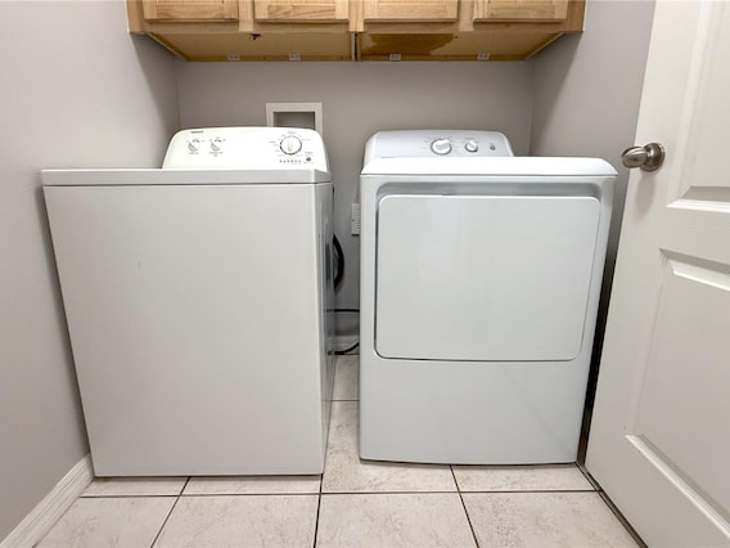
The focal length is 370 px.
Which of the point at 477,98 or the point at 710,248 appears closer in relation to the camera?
the point at 710,248

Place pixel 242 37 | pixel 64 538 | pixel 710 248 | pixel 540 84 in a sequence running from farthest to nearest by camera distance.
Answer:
pixel 540 84, pixel 242 37, pixel 64 538, pixel 710 248

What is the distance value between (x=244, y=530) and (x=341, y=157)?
1.45 metres

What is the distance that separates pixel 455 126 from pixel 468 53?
11.5 inches

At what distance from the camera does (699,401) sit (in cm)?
73

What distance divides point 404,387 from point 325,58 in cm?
141

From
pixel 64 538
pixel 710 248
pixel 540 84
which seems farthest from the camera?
pixel 540 84

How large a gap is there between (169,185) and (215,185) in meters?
0.11

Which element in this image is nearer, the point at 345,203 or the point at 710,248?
the point at 710,248

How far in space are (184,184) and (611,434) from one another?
1.25 meters

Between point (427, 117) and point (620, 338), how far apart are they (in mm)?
1214

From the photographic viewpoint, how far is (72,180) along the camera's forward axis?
849 mm

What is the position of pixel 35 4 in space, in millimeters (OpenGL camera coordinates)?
(-793, 647, -873)

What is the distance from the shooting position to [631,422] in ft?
3.00

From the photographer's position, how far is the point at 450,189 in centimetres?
95

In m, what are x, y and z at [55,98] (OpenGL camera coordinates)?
(-0.79, 0.45, -0.93)

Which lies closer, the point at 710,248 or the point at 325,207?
the point at 710,248

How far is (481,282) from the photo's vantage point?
0.98 m

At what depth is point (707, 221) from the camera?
2.30ft

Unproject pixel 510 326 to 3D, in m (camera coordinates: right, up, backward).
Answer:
(0.40, -0.14, -1.01)

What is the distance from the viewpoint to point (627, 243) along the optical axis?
91 centimetres

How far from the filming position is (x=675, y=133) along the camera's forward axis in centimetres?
77

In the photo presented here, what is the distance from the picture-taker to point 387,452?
1123 mm
